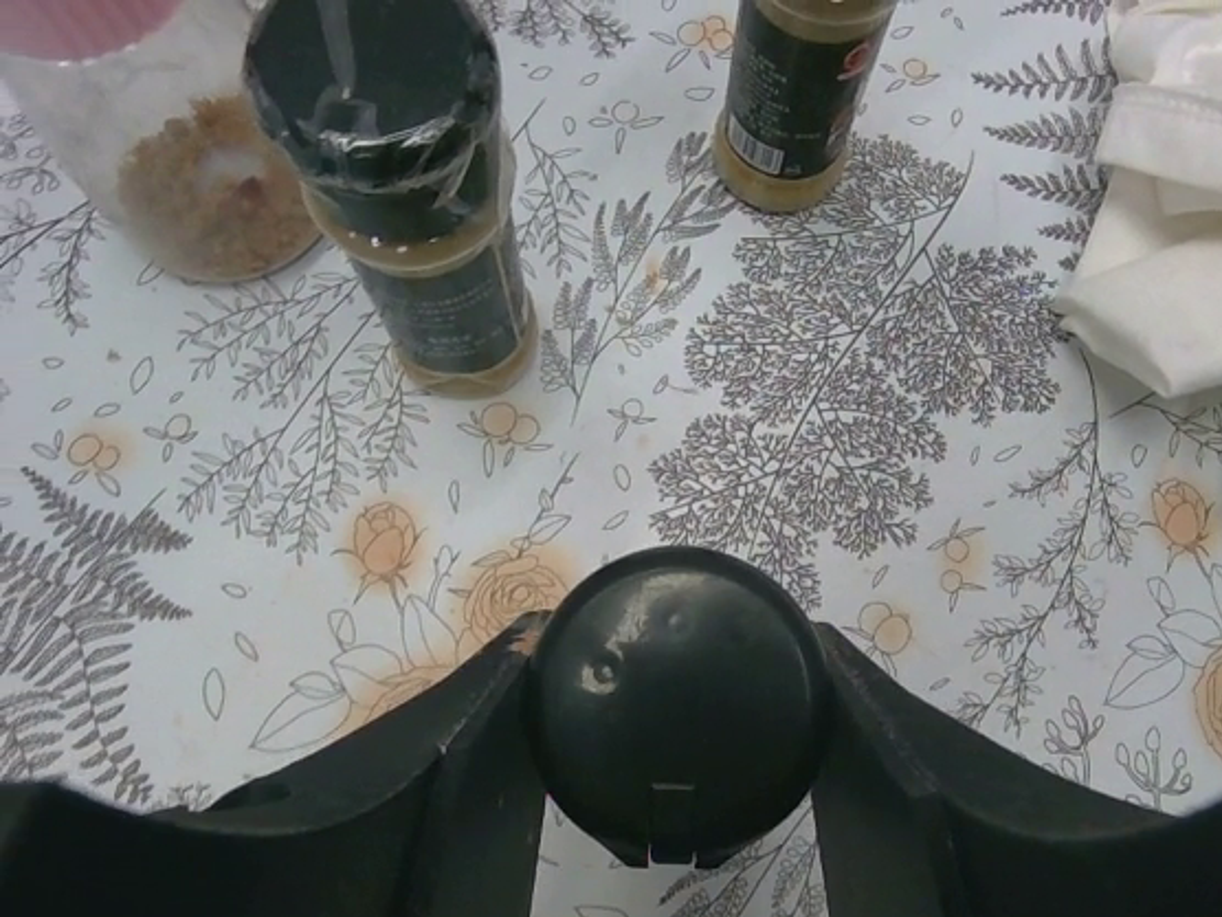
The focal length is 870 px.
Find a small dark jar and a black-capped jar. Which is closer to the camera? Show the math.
Small dark jar: pixel (678, 702), depth ≈ 11.6 cm
Black-capped jar: pixel (405, 196), depth ≈ 14.6 cm
Depths: 11.6 < 14.6
Closer: small dark jar
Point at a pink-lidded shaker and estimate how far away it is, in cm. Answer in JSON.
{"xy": [110, 111], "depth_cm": 18.2}
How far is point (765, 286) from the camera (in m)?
0.251
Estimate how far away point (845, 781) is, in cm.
10.7
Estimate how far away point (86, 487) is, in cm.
22.4
